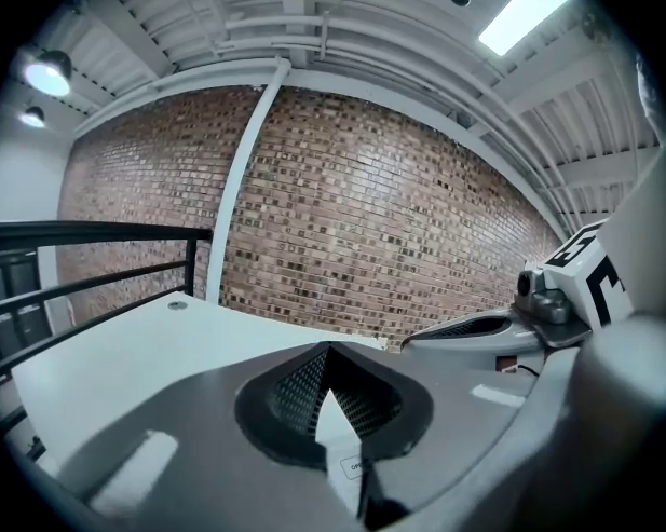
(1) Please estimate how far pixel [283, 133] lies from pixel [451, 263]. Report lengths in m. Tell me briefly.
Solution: Pixel [283, 133] and pixel [451, 263] are 1.78 m apart.
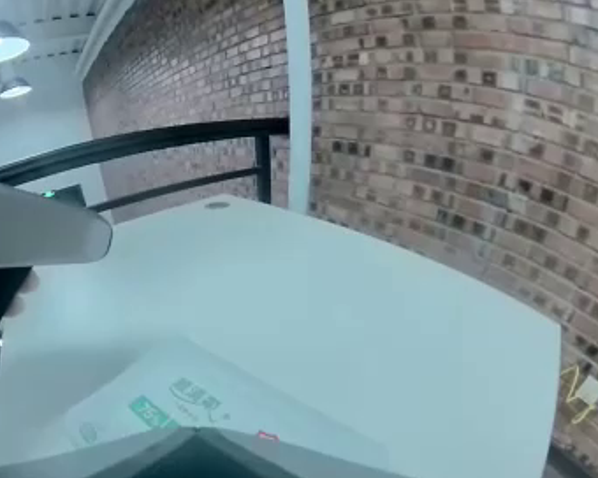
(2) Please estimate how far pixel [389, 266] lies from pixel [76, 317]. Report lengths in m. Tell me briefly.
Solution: Pixel [389, 266] and pixel [76, 317] are 0.45 m apart.
